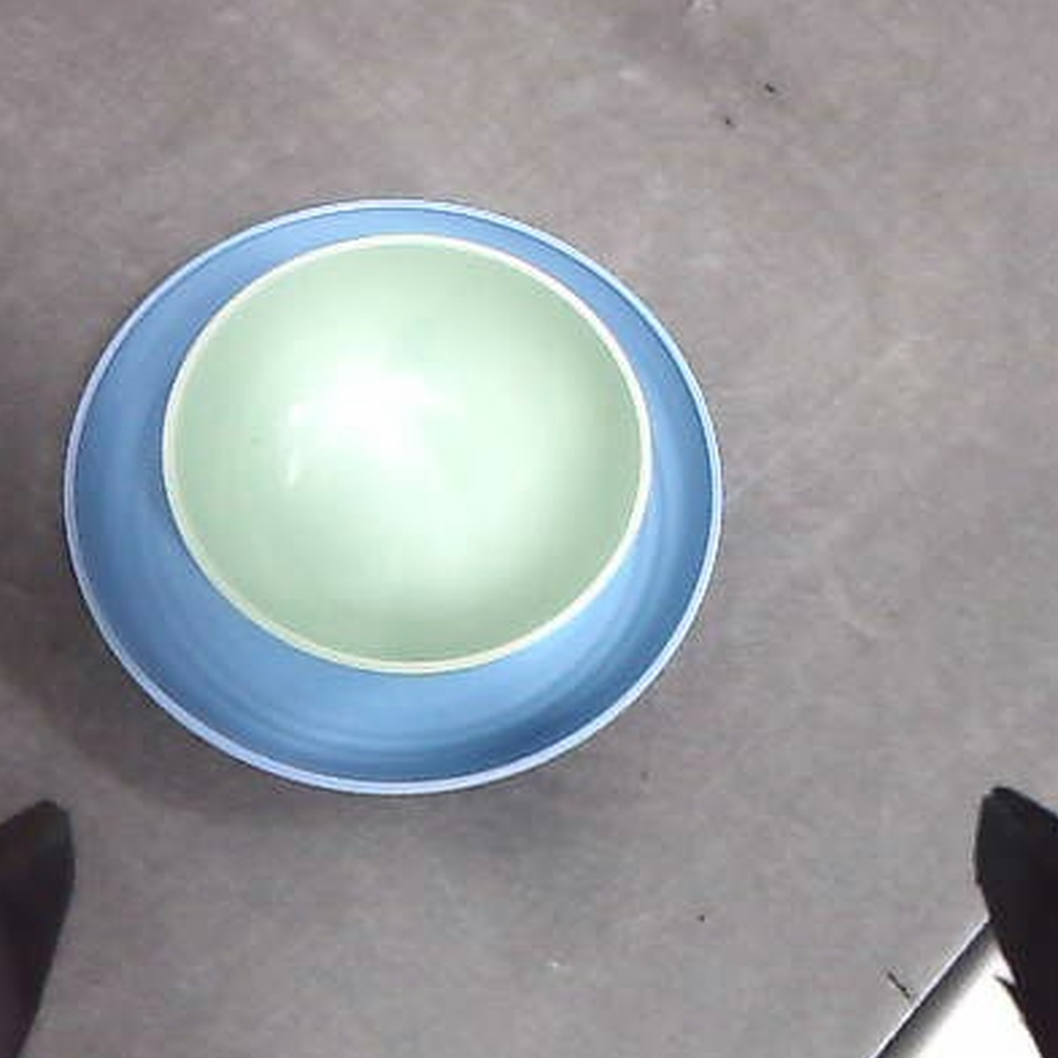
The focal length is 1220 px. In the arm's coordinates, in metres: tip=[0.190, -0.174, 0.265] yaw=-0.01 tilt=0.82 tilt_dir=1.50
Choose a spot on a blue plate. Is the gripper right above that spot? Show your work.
Blue plate: at (314, 721)
Where the gripper would land: (486, 1030)
Gap right in the picture: about -0.052 m
Gap up in the picture: about 0.083 m
Picture right, in the arm's axes = (cos(yaw), sin(yaw)) = (cos(-0.01), sin(-0.01)) = (1.000, -0.010)
Picture up, in the arm's axes = (-sin(yaw), cos(yaw)) = (0.010, 1.000)
Move = gap right * picture right + gap up * picture up = -0.052 * (1.000, -0.010) + 0.083 * (0.010, 1.000) = (-0.051, 0.084) m
New position = tip + move = (0.190, -0.174) + (-0.051, 0.084) = (0.139, -0.090) m
Length of the move = sqrt((-0.051)^2 + 0.084^2) = 0.098 m
Lined up (within 0.02 m)? 0.098 >= 0.02, so no
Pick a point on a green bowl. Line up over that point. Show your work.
Green bowl: at (406, 427)
Where the gripper would land: (486, 1030)
Gap right in the picture: about -0.029 m
Gap up in the picture: about 0.183 m
Picture right, in the arm's axes = (cos(yaw), sin(yaw)) = (cos(-0.01), sin(-0.01)) = (1.000, -0.010)
Picture up, in the arm's axes = (-sin(yaw), cos(yaw)) = (0.010, 1.000)
Move = gap right * picture right + gap up * picture up = -0.029 * (1.000, -0.010) + 0.183 * (0.010, 1.000) = (-0.027, 0.183) m
New position = tip + move = (0.190, -0.174) + (-0.027, 0.183) = (0.163, 0.009) m
Length of the move = sqrt((-0.027)^2 + 0.183^2) = 0.185 m
Already lined up (within 0.02 m)? 0.185 >= 0.02, so no
